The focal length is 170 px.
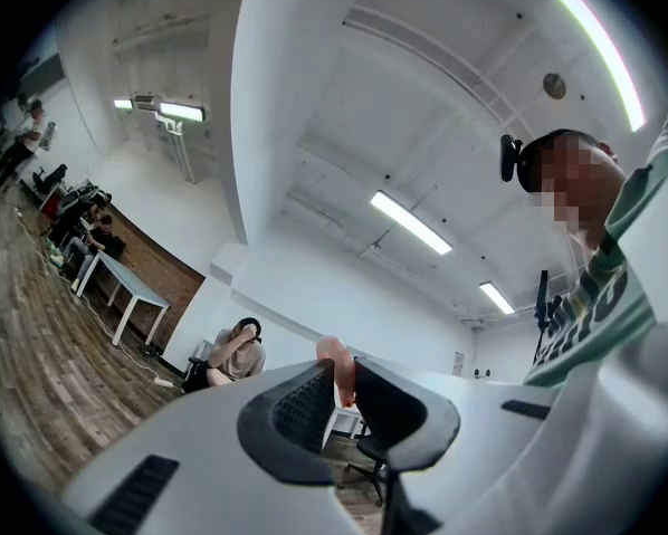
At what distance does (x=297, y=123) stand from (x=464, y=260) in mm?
3310

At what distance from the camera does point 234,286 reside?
2277 millimetres

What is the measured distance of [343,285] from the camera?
112.77 inches

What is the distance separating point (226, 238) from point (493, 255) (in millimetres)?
4498

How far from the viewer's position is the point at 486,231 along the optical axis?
199.0cm

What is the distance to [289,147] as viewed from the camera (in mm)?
1852

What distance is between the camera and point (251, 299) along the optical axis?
2.31 metres

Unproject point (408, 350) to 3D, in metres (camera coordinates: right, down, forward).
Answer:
(1.413, 1.576, 2.845)

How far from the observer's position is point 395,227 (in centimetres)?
269.0

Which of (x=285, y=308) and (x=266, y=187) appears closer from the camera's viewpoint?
(x=266, y=187)

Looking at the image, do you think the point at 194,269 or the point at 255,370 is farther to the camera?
the point at 194,269

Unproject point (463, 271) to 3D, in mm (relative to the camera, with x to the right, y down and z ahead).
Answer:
(2492, 66, 2779)

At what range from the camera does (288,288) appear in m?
2.54

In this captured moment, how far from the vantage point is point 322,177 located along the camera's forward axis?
7.666ft

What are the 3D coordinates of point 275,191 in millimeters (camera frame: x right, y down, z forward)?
(-838, -1089, 2250)

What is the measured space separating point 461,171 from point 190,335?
13.425ft

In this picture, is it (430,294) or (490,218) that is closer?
(490,218)

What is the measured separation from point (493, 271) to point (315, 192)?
3507mm

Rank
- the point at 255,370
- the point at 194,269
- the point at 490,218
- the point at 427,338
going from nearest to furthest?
the point at 255,370, the point at 490,218, the point at 194,269, the point at 427,338

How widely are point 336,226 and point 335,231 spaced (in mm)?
140

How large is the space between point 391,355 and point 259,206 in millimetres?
3177

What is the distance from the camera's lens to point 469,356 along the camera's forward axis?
11.132 feet

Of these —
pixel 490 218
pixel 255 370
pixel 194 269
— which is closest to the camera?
pixel 255 370
